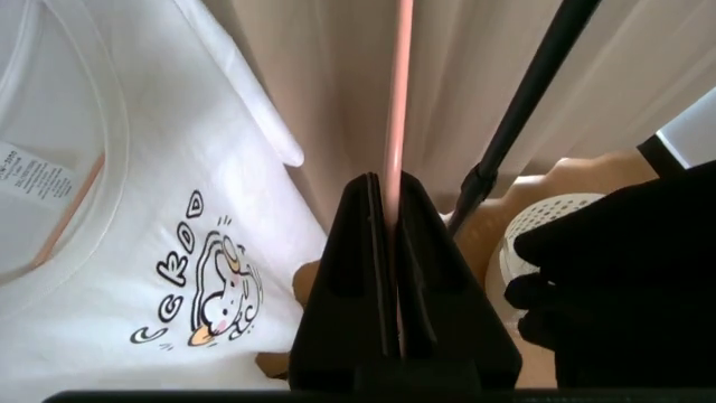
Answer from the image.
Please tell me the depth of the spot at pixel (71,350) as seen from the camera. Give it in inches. 10.4
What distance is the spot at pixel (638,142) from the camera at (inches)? 49.8
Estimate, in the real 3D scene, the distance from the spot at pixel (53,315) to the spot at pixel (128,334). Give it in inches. 3.5
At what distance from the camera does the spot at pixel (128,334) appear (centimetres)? 31.9
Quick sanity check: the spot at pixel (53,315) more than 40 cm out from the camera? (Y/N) N.
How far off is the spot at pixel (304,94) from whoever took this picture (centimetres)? 53.7
